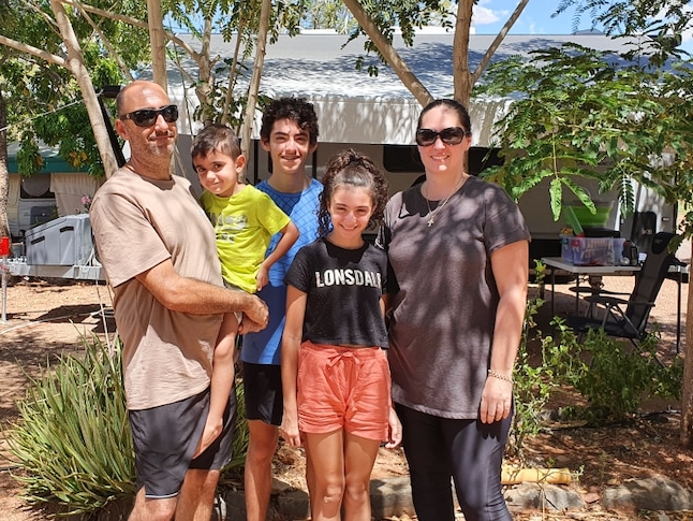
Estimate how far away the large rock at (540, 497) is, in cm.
344.3
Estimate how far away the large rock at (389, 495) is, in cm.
341.8
